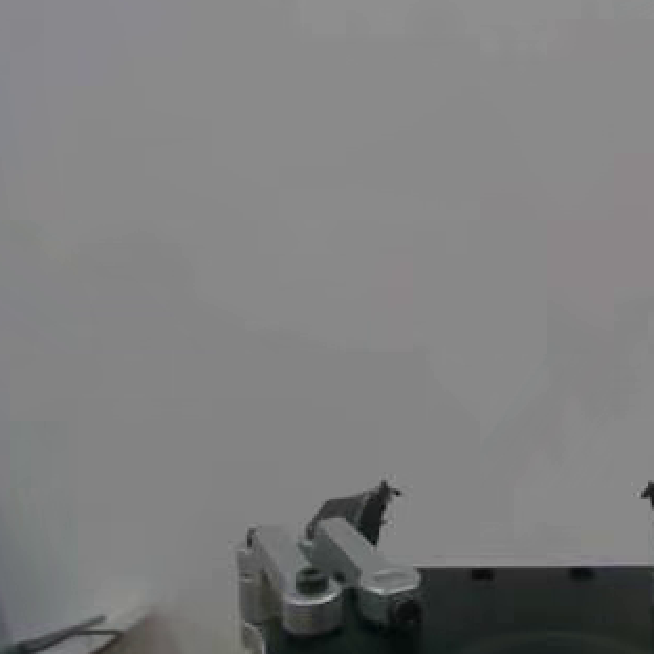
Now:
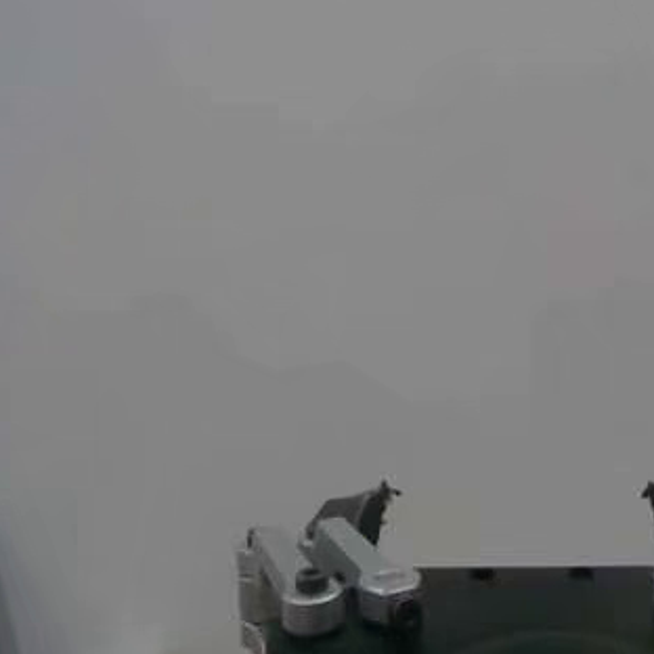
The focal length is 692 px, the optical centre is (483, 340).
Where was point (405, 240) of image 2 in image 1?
[383, 184]
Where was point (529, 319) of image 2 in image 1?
[509, 264]
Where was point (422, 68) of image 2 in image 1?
[398, 5]
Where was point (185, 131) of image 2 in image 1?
[154, 73]
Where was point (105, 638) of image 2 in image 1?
[86, 591]
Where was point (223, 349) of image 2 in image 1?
[198, 298]
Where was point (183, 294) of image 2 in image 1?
[156, 243]
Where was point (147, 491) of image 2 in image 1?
[124, 444]
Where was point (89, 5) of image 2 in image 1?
out of view
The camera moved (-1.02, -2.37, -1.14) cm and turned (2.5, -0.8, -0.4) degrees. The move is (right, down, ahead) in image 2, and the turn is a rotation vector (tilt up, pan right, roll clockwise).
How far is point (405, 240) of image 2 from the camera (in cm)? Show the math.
Match in image 1: (383, 184)
Lens distortion: small
With the camera's turn undone = (383, 184) rotated by (-2.5, 0.8, 0.4) degrees = (395, 215)
Shift in y = 215 - 240 = -25 px
Pixels from centre = 215 - 340 = -125 px
Depth = (focal length · move down - pixels from centre · move ahead) / shift = (692 · (-2.37) - (-125) · (-1.14)) / (-25) = (-1640.04 - 142.5) / (-25) = -1782.54 / (-25) = 71.3 cm
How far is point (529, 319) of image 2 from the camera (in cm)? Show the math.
Match in image 1: (509, 264)
Lens distortion: small
With the camera's turn undone = (509, 264) rotated by (-2.5, 0.8, 0.4) degrees = (519, 295)
Shift in y = 295 - 319 = -24 px
Pixels from centre = 295 - 340 = -45 px
Depth = (focal length · move down - pixels from centre · move ahead) / shift = (692 · (-2.37) - (-45) · (-1.14)) / (-24) = (-1640.04 - 51.3) / (-24) = -1691.34 / (-24) = 70.5 cm
